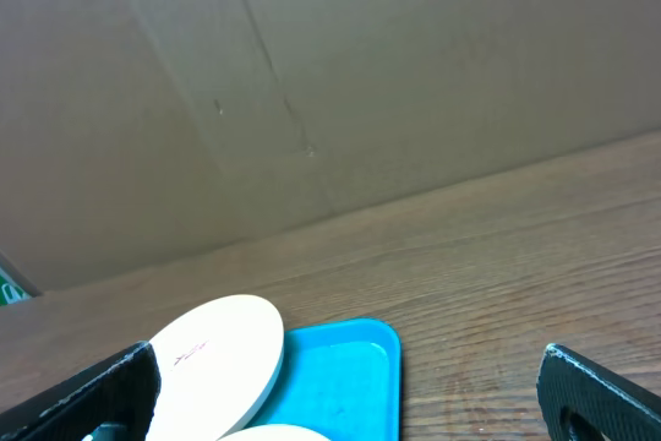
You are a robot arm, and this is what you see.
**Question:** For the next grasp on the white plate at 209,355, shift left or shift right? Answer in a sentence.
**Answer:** With respect to the fingers, the white plate at 209,355 is located on the left.

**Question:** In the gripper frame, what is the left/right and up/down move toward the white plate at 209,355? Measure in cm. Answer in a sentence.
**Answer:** Aligning the claw with the white plate at 209,355 in gripper coordinates takes 14.4 centimetres to the left and 23.0 centimetres down.

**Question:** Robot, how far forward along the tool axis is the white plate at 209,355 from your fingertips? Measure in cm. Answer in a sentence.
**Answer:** Depth-wise, along the approach, the white plate at 209,355 lies in front of the fingers by 24.3 centimetres.

